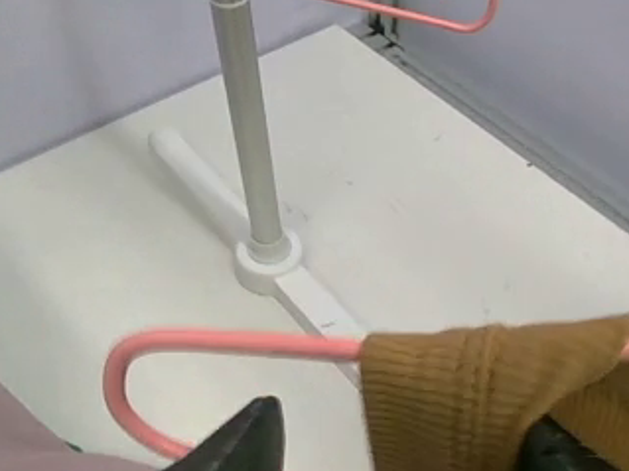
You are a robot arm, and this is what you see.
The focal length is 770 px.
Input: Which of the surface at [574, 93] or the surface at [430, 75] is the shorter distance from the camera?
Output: surface at [574, 93]
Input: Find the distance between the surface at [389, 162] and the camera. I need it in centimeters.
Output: 76.3
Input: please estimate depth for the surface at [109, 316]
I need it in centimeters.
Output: 64.0
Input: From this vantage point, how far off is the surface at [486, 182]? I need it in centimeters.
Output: 74.3
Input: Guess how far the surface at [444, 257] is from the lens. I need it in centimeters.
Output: 67.8
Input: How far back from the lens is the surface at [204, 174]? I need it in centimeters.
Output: 72.0
